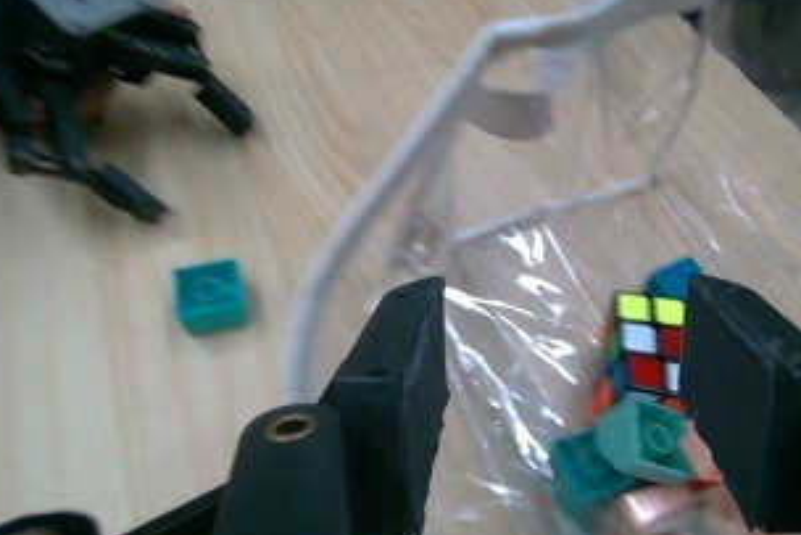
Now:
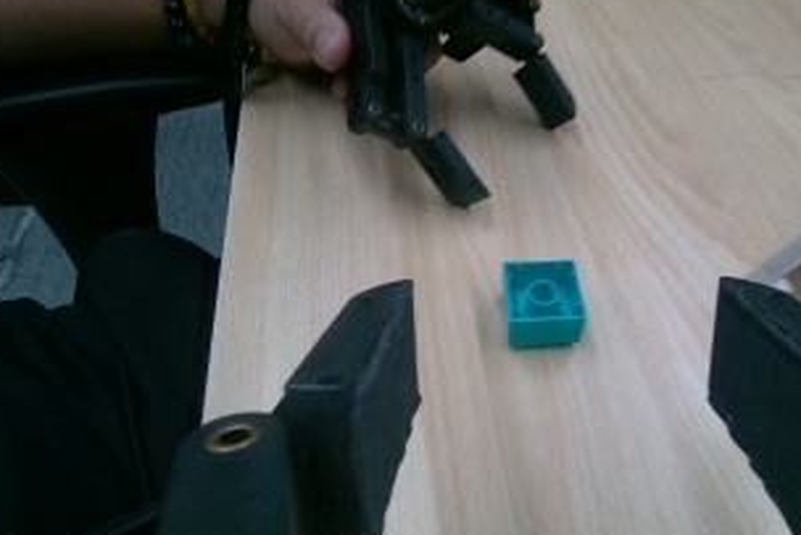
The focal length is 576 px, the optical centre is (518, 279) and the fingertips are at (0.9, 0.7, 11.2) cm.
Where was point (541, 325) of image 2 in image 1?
[207, 316]
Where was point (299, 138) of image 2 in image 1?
out of view
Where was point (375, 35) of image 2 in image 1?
[12, 88]
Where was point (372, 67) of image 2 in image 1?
[16, 117]
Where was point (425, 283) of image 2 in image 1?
[118, 294]
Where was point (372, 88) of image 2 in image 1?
[19, 136]
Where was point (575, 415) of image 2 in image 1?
[247, 382]
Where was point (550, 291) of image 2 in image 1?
[215, 287]
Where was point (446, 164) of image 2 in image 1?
[119, 190]
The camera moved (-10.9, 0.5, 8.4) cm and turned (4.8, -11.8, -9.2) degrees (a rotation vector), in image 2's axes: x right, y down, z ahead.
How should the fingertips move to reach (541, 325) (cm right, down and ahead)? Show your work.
Same point in image 1: (207, 316)
Lens distortion: small
Corrected for the turn = (207, 316) rotated by (-4.8, 11.8, 9.2) degrees = (340, 322)
Shift in x = 340 − 541 = -201 px
Pixels from centre = 340 − 518 = -178 px
Depth = (focal length × move right − pixels from centre × move ahead) ÷ shift = (576 × (-10.9) − (-178) × 8.4) ÷ (-201) = (-6278.4 − (-1495.2)) ÷ (-201) = -4783.2 ÷ (-201) = 23.8 cm
Right of the camera = (x − centre x) × depth ÷ focal length = (541 − 518) × 23.8 ÷ 576 = 1.0 cm
Down from the camera = (y − centre y) × depth ÷ focal length = (325 − 279) × 23.8 ÷ 576 = 1.9 cm
From the fingertips = (right, down, depth) − fingertips = (1.0, 1.9, 23.8) − (0.9, 0.7, 11.2) = (0.1, 1.2, 12.6) cm
If I closed now, would that point be between the fingertips? no
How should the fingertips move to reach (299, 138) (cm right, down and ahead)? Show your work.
Same point in image 1: out of view, so can't triangulate
Depth by eye ≈ 32.4 cm
Right of the camera = (x − centre x) × depth ÷ focal length = (299 − 518) × 32.4 ÷ 576 = -12.3 cm
Down from the camera = (y − centre y) × depth ÷ focal length = (138 − 279) × 32.4 ÷ 576 = -7.9 cm
From the fingertips = (right, down, depth) − fingertips = (-12.3, -7.9, 32.4) − (0.9, 0.7, 11.2) = (-13.2, -8.6, 21.2) cm
If I closed now, would that point be between the fingertips? no
